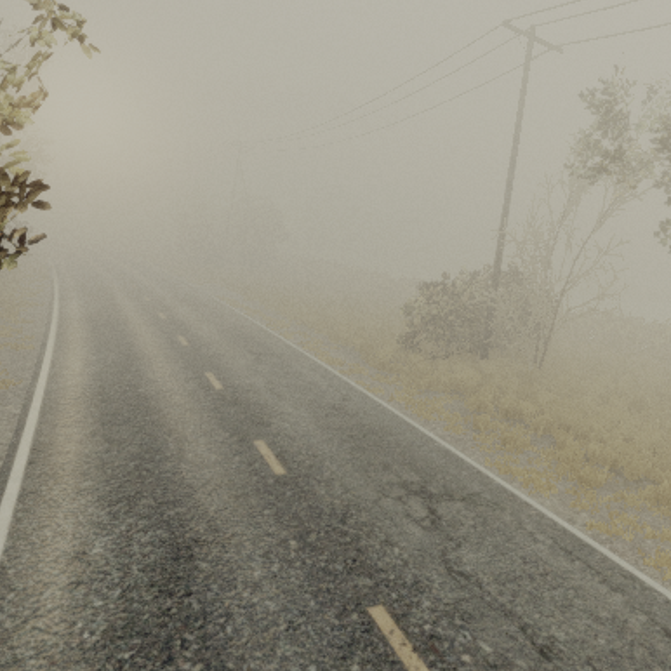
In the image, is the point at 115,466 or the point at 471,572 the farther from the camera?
the point at 115,466

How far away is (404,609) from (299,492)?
2.92 meters

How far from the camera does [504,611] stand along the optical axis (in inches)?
250

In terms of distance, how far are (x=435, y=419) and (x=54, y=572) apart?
27.7ft

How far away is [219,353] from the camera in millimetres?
17721

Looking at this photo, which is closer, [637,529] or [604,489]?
[637,529]

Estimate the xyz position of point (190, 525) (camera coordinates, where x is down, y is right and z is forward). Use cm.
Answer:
(241, -180, 794)

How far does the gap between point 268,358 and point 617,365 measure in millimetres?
13028

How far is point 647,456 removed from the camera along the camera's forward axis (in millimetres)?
11644

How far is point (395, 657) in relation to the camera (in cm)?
565

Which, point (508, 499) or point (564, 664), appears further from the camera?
point (508, 499)

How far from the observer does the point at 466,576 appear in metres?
6.95

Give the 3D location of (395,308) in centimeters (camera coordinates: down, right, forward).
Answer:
(-171, 369, 3282)

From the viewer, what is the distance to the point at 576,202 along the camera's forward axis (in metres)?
16.0

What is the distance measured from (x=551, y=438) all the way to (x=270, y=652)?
8.98 meters

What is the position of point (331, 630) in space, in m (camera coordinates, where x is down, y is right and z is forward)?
(2.89, 0.02, 6.02)

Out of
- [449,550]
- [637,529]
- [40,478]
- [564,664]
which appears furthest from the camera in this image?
[40,478]

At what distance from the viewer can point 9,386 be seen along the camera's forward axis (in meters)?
14.2

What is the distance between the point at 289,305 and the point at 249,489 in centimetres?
2023

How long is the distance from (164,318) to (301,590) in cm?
1782

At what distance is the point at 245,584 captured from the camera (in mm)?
6731

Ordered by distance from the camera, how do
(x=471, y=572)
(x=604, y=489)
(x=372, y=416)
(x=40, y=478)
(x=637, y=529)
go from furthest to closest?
(x=372, y=416) → (x=604, y=489) → (x=40, y=478) → (x=637, y=529) → (x=471, y=572)
